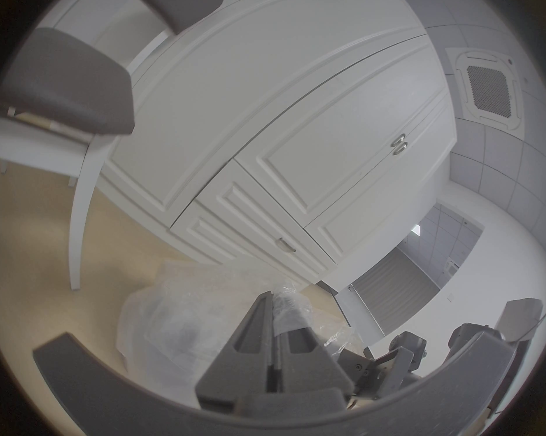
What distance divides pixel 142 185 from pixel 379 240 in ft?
7.719

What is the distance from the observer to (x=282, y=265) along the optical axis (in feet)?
2.354

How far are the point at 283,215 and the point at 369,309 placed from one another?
6.784 metres

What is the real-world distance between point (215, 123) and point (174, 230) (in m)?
0.407

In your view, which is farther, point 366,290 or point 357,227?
point 366,290

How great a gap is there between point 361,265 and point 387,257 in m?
5.130

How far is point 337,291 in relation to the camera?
7.064 feet

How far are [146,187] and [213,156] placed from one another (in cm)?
26.0

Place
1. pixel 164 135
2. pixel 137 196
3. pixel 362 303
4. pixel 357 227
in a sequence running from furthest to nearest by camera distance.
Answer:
1. pixel 362 303
2. pixel 357 227
3. pixel 137 196
4. pixel 164 135

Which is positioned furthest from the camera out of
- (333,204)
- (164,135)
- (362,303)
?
(362,303)

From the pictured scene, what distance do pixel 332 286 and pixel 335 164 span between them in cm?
206.3

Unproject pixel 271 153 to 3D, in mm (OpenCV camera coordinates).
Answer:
(-4, -205, 459)

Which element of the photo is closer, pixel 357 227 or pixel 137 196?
pixel 137 196

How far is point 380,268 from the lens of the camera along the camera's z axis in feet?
17.934

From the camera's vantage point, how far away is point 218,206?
19.53 inches

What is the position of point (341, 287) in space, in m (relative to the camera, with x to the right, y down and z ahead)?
(1.070, 1.100, 2.126)

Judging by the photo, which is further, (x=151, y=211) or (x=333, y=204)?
(x=333, y=204)

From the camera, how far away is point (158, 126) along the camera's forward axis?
33.8 cm

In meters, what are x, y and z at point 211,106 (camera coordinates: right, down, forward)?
(-0.173, -0.317, 0.351)

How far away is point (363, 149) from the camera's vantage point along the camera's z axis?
50.9cm

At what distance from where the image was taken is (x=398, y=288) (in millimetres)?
4529

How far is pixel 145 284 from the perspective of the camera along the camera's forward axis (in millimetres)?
360

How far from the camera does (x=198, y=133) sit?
381 millimetres
